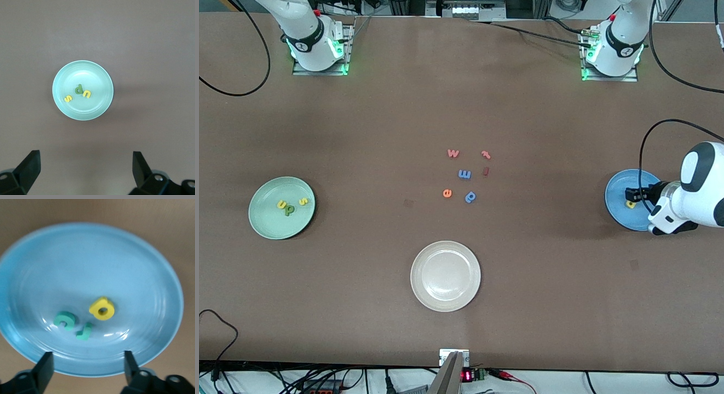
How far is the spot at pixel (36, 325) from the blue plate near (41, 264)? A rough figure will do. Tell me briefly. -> That's roughly 3 inches.
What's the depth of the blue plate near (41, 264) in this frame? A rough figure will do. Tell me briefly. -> Its depth is about 6 inches.
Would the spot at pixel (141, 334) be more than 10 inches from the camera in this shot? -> nope
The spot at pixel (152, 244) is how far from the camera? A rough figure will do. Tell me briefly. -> Somewhere near 6 inches.
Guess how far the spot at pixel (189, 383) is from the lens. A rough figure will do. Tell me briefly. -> Its depth is about 4 inches.
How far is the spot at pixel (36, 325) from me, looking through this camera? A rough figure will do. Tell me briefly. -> It's roughly 8 inches from the lens.
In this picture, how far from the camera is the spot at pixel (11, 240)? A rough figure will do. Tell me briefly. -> It's roughly 6 inches from the lens.
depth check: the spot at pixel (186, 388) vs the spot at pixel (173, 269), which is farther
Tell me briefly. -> I'd go with the spot at pixel (173, 269).
